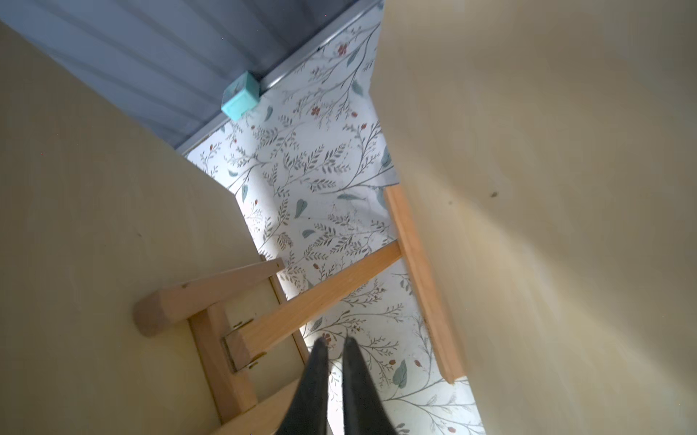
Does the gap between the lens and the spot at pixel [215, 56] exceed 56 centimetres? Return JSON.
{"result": false}
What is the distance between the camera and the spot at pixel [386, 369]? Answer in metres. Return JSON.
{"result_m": 0.313}
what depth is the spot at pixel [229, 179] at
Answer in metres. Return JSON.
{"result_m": 0.440}
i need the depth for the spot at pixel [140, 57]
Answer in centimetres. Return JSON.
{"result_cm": 33.7}
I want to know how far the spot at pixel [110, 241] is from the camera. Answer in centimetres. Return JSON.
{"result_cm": 13.0}
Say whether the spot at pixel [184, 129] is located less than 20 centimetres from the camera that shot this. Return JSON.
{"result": false}
